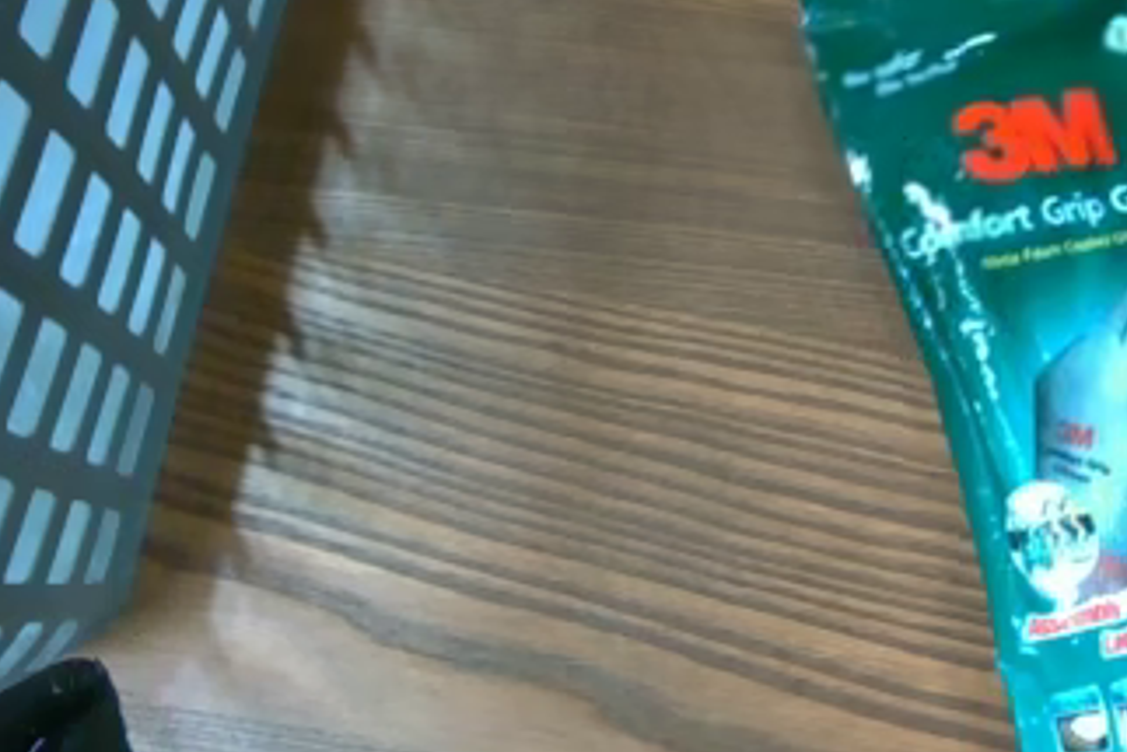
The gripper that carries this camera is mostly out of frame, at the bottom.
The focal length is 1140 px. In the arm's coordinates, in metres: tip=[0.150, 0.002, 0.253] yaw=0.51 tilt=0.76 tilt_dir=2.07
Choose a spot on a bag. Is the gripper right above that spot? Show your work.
Bag: at (1009, 57)
Spot straight below the gripper: (665, 689)
Error right in the image ≈ 0.118 m
Error up in the image ≈ 0.213 m
Image right, in the arm's axes = (cos(yaw), sin(yaw)) = (cos(0.51), sin(0.51)) = (0.873, 0.488)
Image up, in the arm's axes = (-sin(yaw), cos(yaw)) = (-0.488, 0.873)
Move = error right * image right + error up * image up = 0.118 * (0.873, 0.488) + 0.213 * (-0.488, 0.873) = (-0.001, 0.244) m
Goal = tip + move = (0.150, 0.002) + (-0.001, 0.244) = (0.149, 0.246) m
Distance to move = sqrt((-0.001)^2 + 0.244^2) = 0.244 m
Lined up (within 0.02 m)? 0.244 >= 0.02, so no
